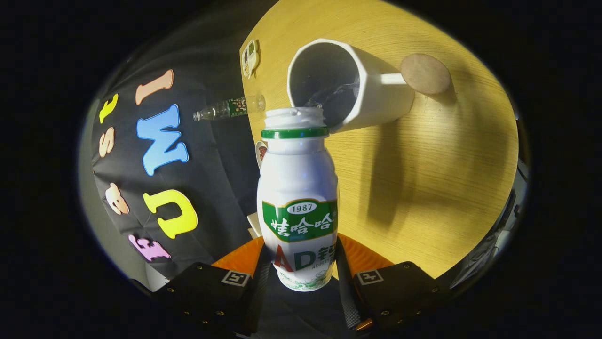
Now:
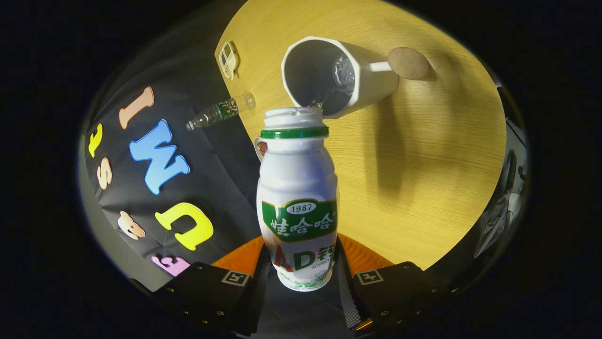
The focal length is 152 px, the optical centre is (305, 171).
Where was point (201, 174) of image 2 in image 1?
[198, 166]
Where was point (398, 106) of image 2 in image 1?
[407, 131]
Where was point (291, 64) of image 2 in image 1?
[299, 67]
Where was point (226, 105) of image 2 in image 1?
[236, 103]
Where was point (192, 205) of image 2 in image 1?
[182, 194]
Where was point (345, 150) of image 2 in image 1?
[342, 171]
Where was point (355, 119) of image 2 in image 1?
[358, 140]
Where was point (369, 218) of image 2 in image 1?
hidden
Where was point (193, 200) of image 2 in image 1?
[184, 190]
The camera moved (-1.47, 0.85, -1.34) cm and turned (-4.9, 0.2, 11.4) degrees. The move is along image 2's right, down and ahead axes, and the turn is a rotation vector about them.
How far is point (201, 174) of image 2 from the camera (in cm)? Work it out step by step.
Match in image 1: (198, 166)
Lens distortion: too large to triangulate
Estimated depth ~ 62.8 cm
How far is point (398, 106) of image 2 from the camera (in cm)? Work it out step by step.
Match in image 1: (407, 131)
Lens distortion: too large to triangulate
Estimated depth ~ 15.5 cm
